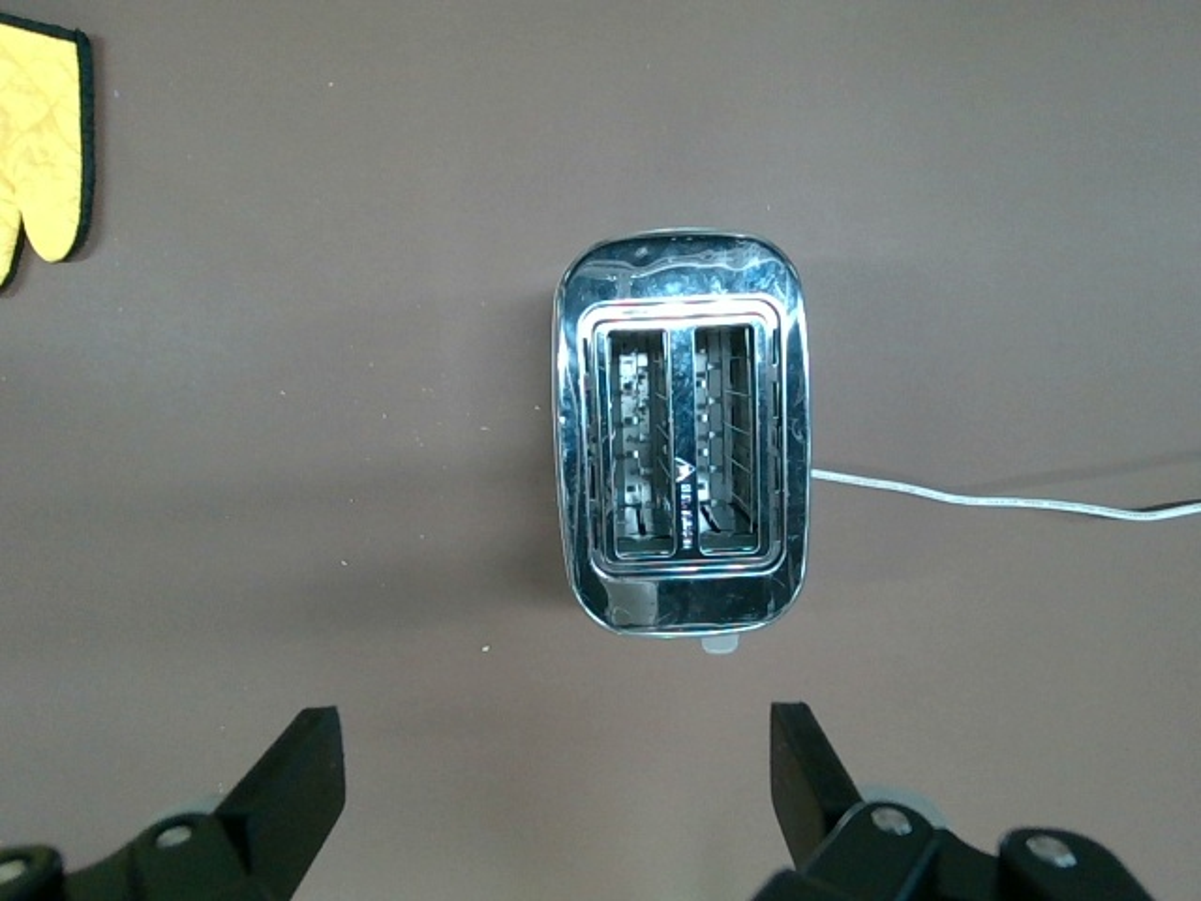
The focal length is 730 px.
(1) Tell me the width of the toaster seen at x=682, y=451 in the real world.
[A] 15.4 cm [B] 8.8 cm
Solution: A
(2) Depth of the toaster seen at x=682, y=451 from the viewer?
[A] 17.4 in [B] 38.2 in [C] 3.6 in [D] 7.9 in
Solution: A
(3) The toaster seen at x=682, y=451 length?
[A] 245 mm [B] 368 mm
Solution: A
